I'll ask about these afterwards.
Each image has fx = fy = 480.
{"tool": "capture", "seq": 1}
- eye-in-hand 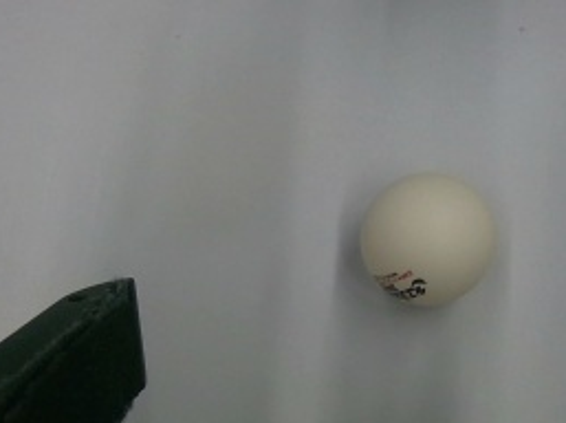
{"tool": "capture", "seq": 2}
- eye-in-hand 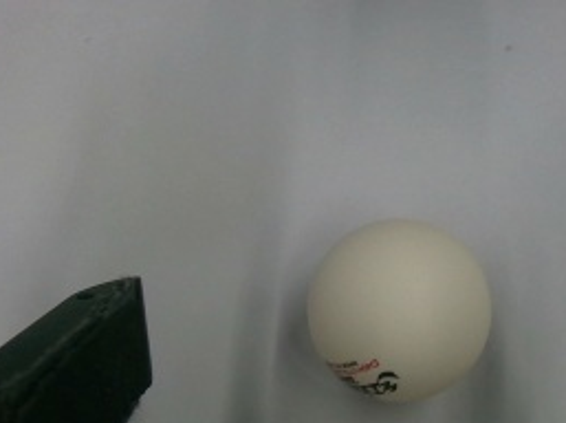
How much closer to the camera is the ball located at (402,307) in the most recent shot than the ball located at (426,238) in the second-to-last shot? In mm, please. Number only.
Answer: 39
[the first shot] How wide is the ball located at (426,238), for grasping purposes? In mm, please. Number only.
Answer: 37
